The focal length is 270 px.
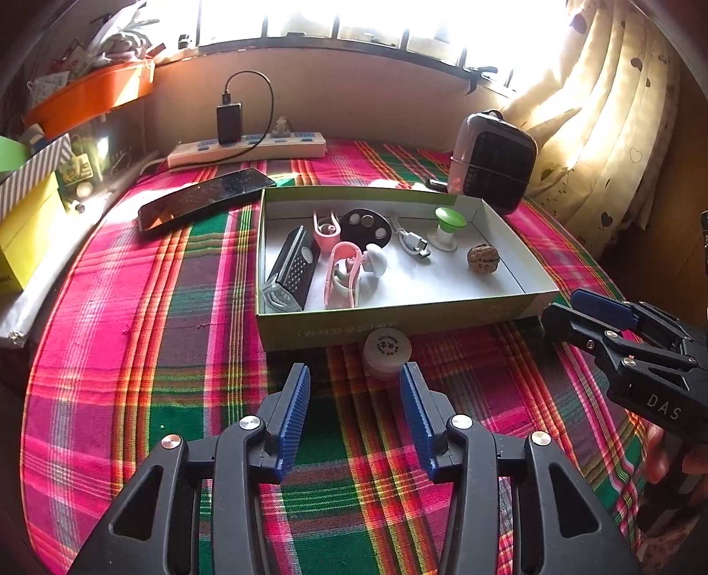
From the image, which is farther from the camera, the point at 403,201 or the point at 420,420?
the point at 403,201

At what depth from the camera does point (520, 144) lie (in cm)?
25.7

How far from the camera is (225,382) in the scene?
0.458ft

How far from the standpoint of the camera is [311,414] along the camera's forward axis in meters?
0.136

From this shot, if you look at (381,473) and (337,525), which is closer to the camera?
(337,525)

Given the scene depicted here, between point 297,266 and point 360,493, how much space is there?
138 mm

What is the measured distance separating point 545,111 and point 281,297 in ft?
2.168

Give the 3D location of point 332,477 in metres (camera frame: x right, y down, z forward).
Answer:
(-0.011, 0.088, 0.116)

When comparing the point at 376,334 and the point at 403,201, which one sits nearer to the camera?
the point at 376,334

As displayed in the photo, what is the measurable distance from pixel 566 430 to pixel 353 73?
2.010 ft

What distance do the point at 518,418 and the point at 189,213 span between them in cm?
33.0

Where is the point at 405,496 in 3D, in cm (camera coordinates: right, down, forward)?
(2.7, 10.0, 11.1)

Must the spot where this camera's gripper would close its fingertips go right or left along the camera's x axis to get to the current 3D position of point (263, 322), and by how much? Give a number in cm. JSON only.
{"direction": "left", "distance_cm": 4.5}

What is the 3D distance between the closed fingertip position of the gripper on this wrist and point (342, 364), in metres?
0.029

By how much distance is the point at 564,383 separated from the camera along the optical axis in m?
0.168

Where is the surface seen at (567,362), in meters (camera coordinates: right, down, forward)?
(0.190, 0.055, 0.183)

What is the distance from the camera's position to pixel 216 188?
0.262 m

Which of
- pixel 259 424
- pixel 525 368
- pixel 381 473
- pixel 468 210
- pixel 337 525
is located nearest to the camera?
pixel 259 424

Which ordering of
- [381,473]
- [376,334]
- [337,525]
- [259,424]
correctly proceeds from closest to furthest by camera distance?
[259,424] → [337,525] → [381,473] → [376,334]

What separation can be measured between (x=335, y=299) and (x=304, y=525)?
142 millimetres

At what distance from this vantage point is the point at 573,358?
7.33 inches

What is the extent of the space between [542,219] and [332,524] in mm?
525

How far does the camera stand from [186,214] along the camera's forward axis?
224 millimetres

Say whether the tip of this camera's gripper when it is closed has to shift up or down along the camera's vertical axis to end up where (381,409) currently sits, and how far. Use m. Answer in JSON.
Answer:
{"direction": "down", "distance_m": 0.026}

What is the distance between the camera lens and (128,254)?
0.190 metres

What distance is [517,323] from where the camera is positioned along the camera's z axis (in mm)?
203

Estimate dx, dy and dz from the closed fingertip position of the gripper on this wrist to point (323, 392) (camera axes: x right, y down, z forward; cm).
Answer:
(-1.7, 1.6, 1.5)
